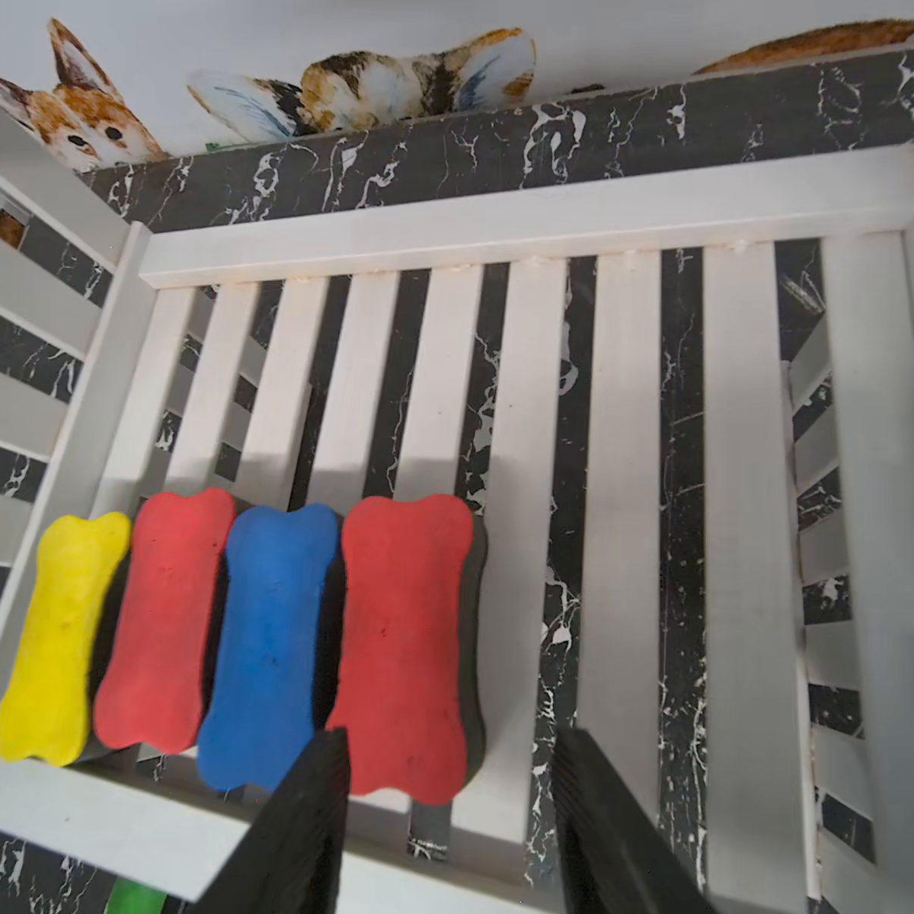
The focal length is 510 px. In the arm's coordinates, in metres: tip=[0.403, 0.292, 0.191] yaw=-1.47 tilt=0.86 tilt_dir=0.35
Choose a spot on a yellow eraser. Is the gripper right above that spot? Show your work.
Yellow eraser: pixel (44, 715)
Spot straight below the gripper: (520, 733)
Offset right in the image ≈ -0.140 m
Offset up in the image ≈ 0.002 m
Image right, in the arm's axes = (cos(yaw), sin(yaw)) = (cos(-1.47), sin(-1.47)) = (0.101, -0.995)
Image up, in the arm's axes = (-sin(yaw), cos(yaw)) = (0.995, 0.101)
Move = offset right × image right + offset up × image up = -0.140 × (0.101, -0.995) + 0.002 × (0.995, 0.101) = (-0.012, 0.140) m
New position = tip + move = (0.403, 0.292) + (-0.012, 0.140) = (0.391, 0.432) m
Distance to move = √((-0.012)² + 0.140²) = 0.141 m
Lined up (within 0.02 m)? 0.141 ≥ 0.02, so no
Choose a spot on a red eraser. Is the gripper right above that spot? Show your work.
Red eraser: pixel (151, 693)
Spot straight below the gripper: (520, 733)
Offset right in the image ≈ -0.102 m
Offset up in the image ≈ 0.008 m
Image right, in the arm's axes = (cos(yaw), sin(yaw)) = (cos(-1.47), sin(-1.47)) = (0.101, -0.995)
Image up, in the arm's axes = (-sin(yaw), cos(yaw)) = (0.995, 0.101)
Move = offset right × image right + offset up × image up = -0.102 × (0.101, -0.995) + 0.008 × (0.995, 0.101) = (-0.002, 0.102) m
New position = tip + move = (0.403, 0.292) + (-0.002, 0.102) = (0.401, 0.394) m
Distance to move = √((-0.002)² + 0.102²) = 0.102 m
Lined up (within 0.02 m)? 0.102 ≥ 0.02, so no
